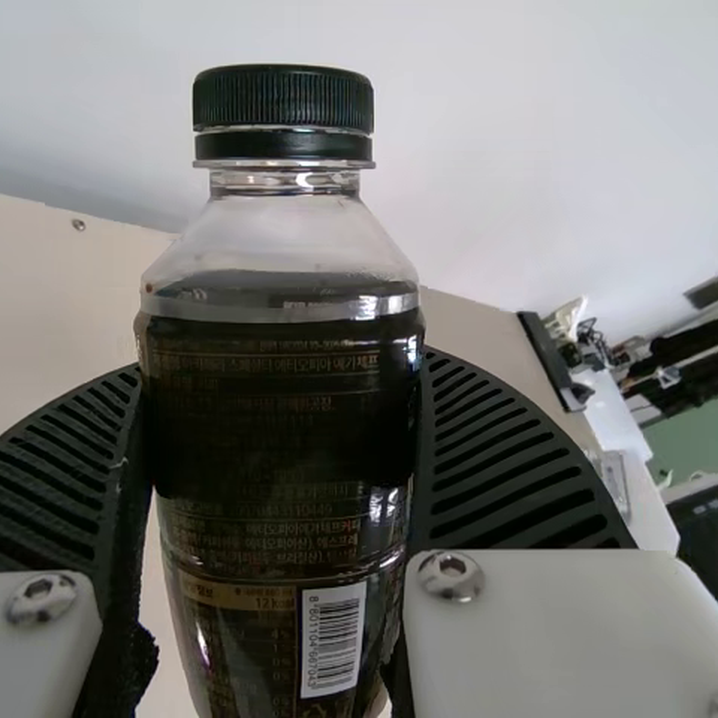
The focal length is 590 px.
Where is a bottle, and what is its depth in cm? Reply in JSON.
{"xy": [280, 450], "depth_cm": 10.3}
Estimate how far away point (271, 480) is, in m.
0.104
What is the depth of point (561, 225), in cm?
113.2
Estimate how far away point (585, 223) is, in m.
1.152
